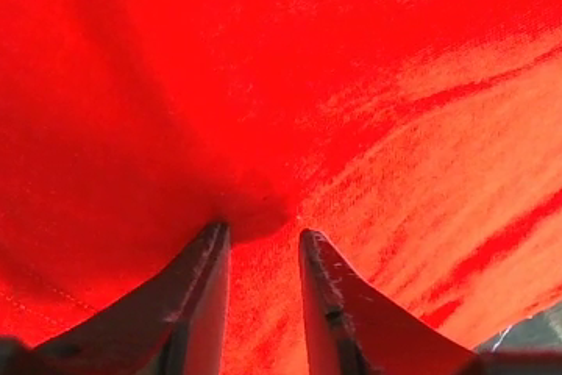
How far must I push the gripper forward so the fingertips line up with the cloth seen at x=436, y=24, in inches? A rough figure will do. Approximately 1 in.
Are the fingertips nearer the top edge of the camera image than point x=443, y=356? Yes.
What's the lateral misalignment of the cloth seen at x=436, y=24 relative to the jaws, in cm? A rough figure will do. Right: 4 cm.
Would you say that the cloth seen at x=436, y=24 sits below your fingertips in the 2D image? No.
